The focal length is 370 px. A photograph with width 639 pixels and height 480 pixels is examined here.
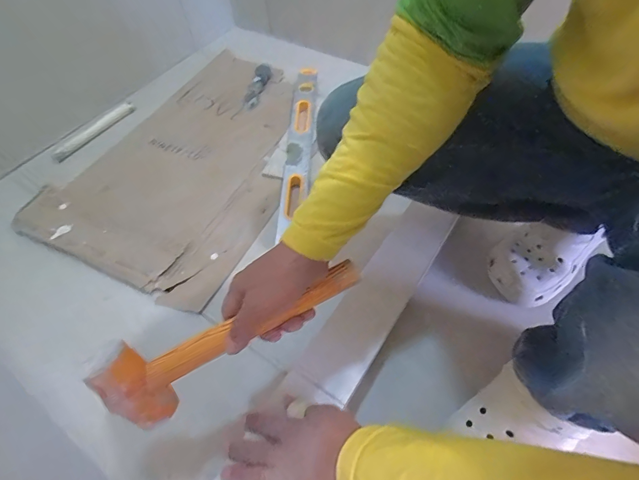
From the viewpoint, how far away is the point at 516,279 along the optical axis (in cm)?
55.9

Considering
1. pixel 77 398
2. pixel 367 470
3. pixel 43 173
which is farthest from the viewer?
pixel 43 173

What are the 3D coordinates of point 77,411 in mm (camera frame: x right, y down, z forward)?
(-351, 249, 535)

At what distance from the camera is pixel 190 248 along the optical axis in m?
0.684

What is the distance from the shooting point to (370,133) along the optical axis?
0.337m

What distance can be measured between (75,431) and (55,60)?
2.415ft

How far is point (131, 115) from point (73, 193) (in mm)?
303

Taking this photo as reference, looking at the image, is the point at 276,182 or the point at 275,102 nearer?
the point at 276,182

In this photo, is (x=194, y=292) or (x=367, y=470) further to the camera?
(x=194, y=292)

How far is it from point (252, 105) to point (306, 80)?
15.9 cm

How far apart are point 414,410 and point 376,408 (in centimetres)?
5.5

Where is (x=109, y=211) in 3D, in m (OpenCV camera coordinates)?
(-0.418, -0.057, 0.733)

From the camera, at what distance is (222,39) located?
1165 millimetres

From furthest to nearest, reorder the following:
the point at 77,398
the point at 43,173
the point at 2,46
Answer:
the point at 43,173
the point at 2,46
the point at 77,398

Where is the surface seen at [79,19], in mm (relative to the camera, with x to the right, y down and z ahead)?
(-452, -415, 693)

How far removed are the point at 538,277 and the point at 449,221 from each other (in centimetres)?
15.3

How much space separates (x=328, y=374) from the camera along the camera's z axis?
0.477 meters

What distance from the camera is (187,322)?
2.071 ft

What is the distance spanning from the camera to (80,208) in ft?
2.454

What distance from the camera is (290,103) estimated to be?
36.71 inches

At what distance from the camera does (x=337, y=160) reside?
340 mm

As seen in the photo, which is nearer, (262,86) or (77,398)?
(77,398)

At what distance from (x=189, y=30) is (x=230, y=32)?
193 millimetres
